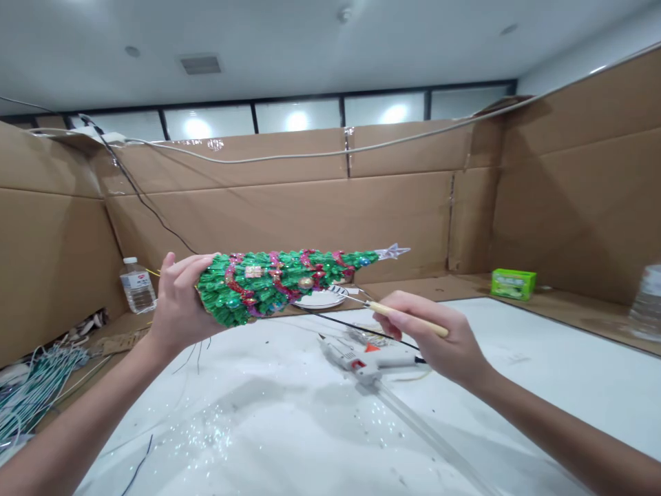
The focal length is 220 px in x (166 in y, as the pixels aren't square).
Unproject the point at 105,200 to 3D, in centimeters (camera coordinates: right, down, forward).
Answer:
(-63.2, -18.4, 48.4)

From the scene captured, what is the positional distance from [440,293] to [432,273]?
164mm

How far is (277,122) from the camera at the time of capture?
238.9cm

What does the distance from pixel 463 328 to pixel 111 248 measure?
787mm

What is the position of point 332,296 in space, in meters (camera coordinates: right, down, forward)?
(0.002, 0.175, 0.601)

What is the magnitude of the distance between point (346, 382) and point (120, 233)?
0.737 metres

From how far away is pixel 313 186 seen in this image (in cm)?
65.9

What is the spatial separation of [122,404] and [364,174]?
30.19 inches

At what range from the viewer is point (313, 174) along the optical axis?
2.107 ft

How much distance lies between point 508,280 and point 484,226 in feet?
0.892

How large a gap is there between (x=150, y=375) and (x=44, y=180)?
59.0 cm

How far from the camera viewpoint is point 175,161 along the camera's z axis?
0.519m

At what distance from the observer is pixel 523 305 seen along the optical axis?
0.622m

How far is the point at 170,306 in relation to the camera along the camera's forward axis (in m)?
0.171

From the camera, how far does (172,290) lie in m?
0.165

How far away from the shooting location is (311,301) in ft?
1.830

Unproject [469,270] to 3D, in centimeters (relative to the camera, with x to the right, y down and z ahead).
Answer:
(44.6, 10.5, 87.1)

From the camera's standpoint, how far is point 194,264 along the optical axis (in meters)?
0.168
